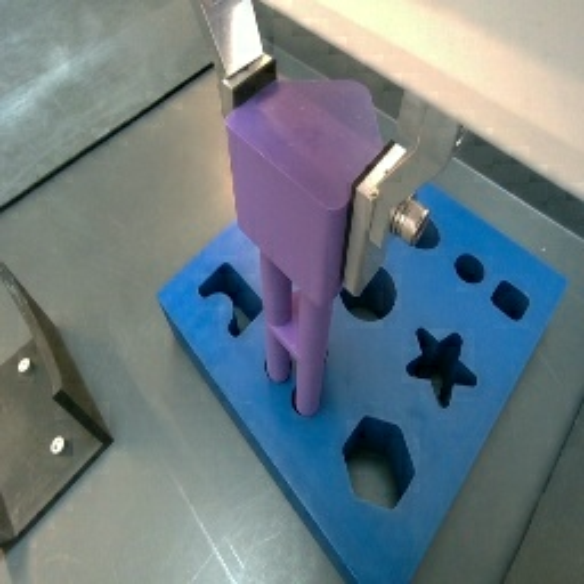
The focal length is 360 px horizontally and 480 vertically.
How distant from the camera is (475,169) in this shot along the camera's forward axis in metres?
0.40

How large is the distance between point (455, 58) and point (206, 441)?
265mm

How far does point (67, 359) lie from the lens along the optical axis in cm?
30.0

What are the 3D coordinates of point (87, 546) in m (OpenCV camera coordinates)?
(-0.143, 0.138, 0.255)

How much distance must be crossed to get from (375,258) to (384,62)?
5.9cm

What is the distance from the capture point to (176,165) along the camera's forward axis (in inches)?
17.26

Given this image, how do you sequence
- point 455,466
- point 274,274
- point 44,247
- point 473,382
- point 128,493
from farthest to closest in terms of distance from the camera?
1. point 44,247
2. point 128,493
3. point 473,382
4. point 455,466
5. point 274,274

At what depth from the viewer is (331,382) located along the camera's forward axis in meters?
0.25

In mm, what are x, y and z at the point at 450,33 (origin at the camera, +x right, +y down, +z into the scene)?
(32, -38, 68)

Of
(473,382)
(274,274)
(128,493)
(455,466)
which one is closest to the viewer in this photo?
(274,274)

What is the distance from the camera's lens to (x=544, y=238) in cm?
35.0

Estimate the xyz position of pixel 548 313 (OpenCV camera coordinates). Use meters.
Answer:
(0.192, 0.012, 0.258)

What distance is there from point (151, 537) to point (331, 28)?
0.885 feet

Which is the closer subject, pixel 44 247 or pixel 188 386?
pixel 188 386

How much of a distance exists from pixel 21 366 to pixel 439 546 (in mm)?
359

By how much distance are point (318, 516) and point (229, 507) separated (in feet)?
0.27

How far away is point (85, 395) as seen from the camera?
0.29 meters

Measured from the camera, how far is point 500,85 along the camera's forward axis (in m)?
0.07

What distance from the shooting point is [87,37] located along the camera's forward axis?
1.524ft

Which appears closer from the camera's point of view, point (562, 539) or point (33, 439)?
point (562, 539)

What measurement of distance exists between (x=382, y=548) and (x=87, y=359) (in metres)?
0.27

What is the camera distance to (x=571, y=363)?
0.29 meters

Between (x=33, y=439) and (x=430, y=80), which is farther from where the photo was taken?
(x=33, y=439)
